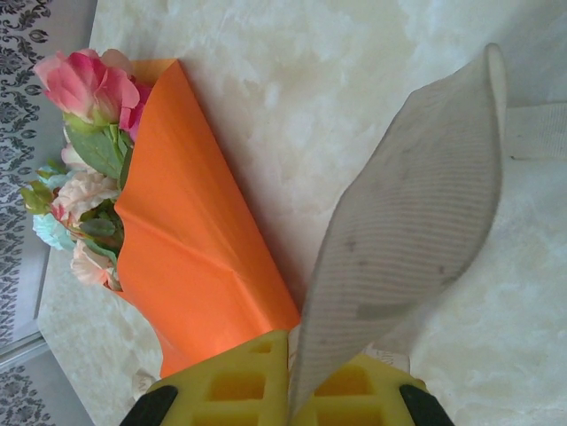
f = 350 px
Along the camera's viewing axis, point (x=49, y=412) is 731 mm out.
Seen from the camera, point (x=423, y=330) lies at a depth of 218 mm.
distance from point (x=49, y=412) to point (x=236, y=138) is roughly 807 mm
In this photo, of point (x=217, y=174) and point (x=548, y=119), the one closer to the camera is point (x=548, y=119).
Between point (x=355, y=136) and point (x=236, y=138), the lens is nearest to point (x=355, y=136).
Point (x=196, y=228) lies at roughly 233 mm from the camera.
The distance separating point (x=355, y=136) and point (x=548, y=119) is roughly 94 mm.
